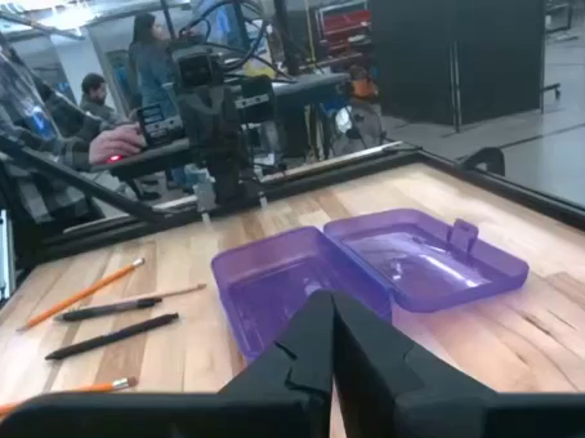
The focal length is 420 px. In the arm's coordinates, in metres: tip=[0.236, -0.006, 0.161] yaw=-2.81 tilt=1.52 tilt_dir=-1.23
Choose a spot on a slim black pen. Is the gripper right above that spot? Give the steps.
Slim black pen: at (161, 321)
Spot straight below the gripper: below the image
Offset right in the image: about -0.188 m
Offset up in the image: about 0.298 m
Image right, in the arm's axes = (cos(yaw), sin(yaw)) = (cos(-2.81), sin(-2.81)) = (-0.946, -0.326)
Image up, in the arm's axes = (-sin(yaw), cos(yaw)) = (0.326, -0.946)
Move = offset right * image right + offset up * image up = -0.188 * (-0.946, -0.326) + 0.298 * (0.326, -0.946) = (0.275, -0.221) m
New position = tip + move = (0.236, -0.006) + (0.275, -0.221) = (0.511, -0.227) m
Distance to move = sqrt(0.275^2 + (-0.221)^2) = 0.353 m
Lined up (within 0.02 m)? 0.353 >= 0.02, so no
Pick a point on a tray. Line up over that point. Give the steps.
Tray: at (272, 271)
Spot straight below the gripper: below the image
Offset right in the image: about -0.063 m
Offset up in the image: about 0.367 m
Image right, in the arm's axes = (cos(yaw), sin(yaw)) = (cos(-2.81), sin(-2.81)) = (-0.946, -0.326)
Image up, in the arm's axes = (-sin(yaw), cos(yaw)) = (0.326, -0.946)
Move = offset right * image right + offset up * image up = -0.063 * (-0.946, -0.326) + 0.367 * (0.326, -0.946) = (0.179, -0.327) m
New position = tip + move = (0.236, -0.006) + (0.179, -0.327) = (0.415, -0.333) m
Distance to move = sqrt(0.179^2 + (-0.327)^2) = 0.373 m
Lined up before moving (within 0.02 m)? 0.373 >= 0.02, so no
